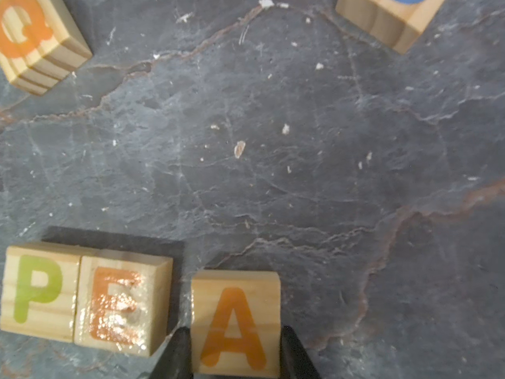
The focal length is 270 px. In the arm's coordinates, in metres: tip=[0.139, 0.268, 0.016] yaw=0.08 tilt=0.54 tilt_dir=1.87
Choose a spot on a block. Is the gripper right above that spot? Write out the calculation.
Block: at (236, 298)
Going straight down, the gripper lands at: (238, 348)
Gap right in the image ≈ 0.001 m
Gap up in the image ≈ 0.020 m
Image right, in the arm's axes = (cos(yaw), sin(yaw)) = (cos(0.08), sin(0.08)) = (0.997, 0.080)
Image up, in the arm's axes = (-sin(yaw), cos(yaw)) = (-0.080, 0.997)
Move = gap right · image right + gap up · image up = 0.001 · (0.997, 0.080) + 0.020 · (-0.080, 0.997) = (-0.001, 0.020) m
Goal = tip + move = (0.139, 0.268) + (-0.001, 0.020) = (0.138, 0.288) m
Distance to move = √((-0.001)² + 0.020²) = 0.02002 m
Lined up (within 0.02 m)? 0.02002 ≥ 0.02, so no
